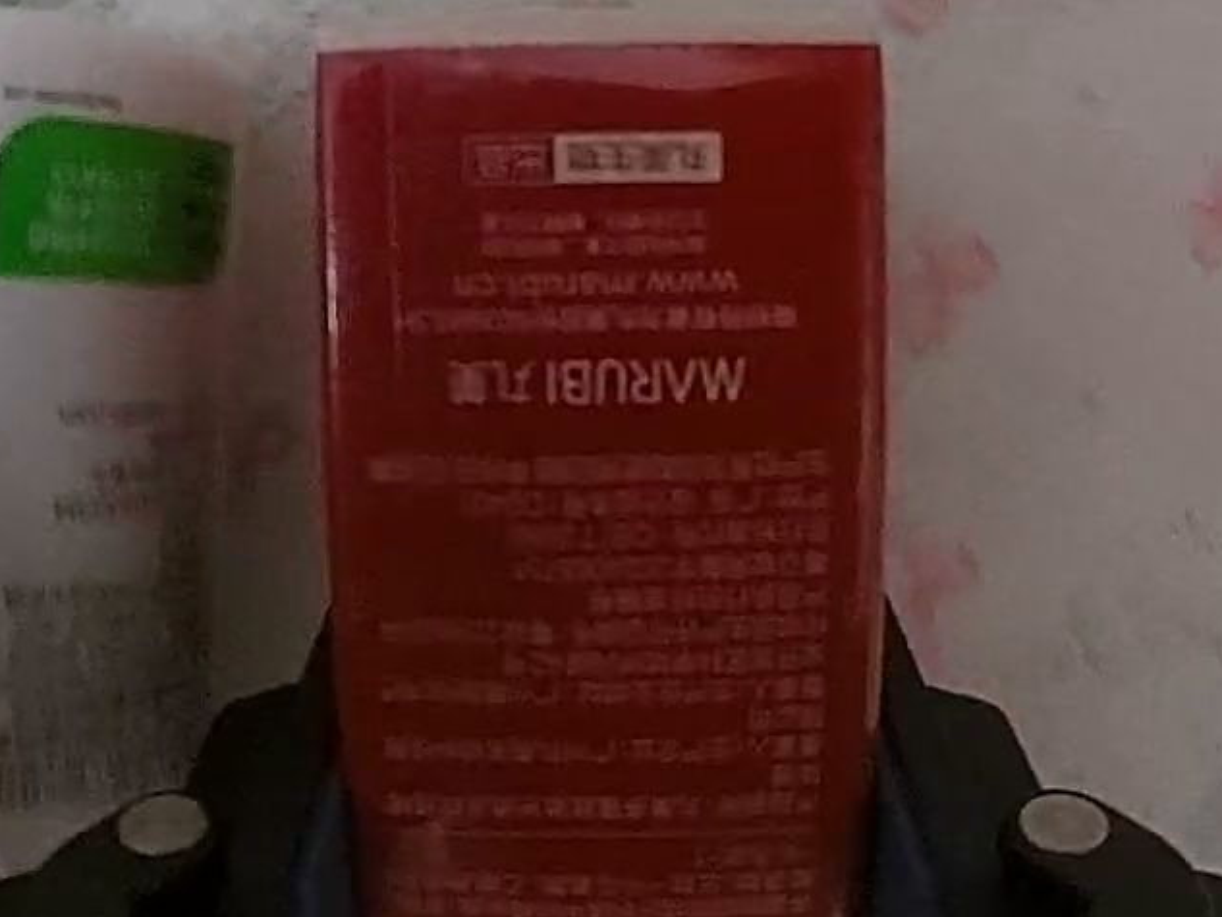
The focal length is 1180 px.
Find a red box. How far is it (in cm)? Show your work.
Position in the image: (599, 446)
Edge pixels: (334, 622), (878, 611)
Size in the image = √((878 - 334)² + (622 - 611)²) = 544 px
Physical size ≈ 4.1 cm
Depth = focal length · physical size / size in the image = 1180 · 4.1 / 544 = 8.9 cm
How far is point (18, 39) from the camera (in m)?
0.10
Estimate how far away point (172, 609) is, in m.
0.12
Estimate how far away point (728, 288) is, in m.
0.08
